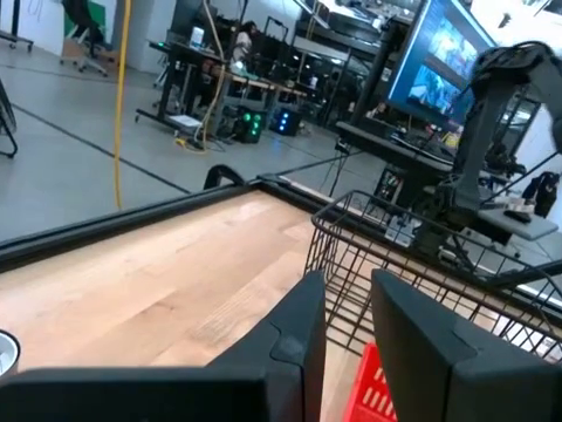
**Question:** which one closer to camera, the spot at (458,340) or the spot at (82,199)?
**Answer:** The spot at (458,340) is in front.

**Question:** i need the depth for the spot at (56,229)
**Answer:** Roughly 0.405 m.

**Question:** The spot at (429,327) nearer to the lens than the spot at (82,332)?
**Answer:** yes

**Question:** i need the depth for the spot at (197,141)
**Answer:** 4.462 m.

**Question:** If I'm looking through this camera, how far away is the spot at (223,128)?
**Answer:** The depth is 5.049 m.

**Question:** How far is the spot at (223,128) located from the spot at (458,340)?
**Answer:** They're about 5.166 m apart.

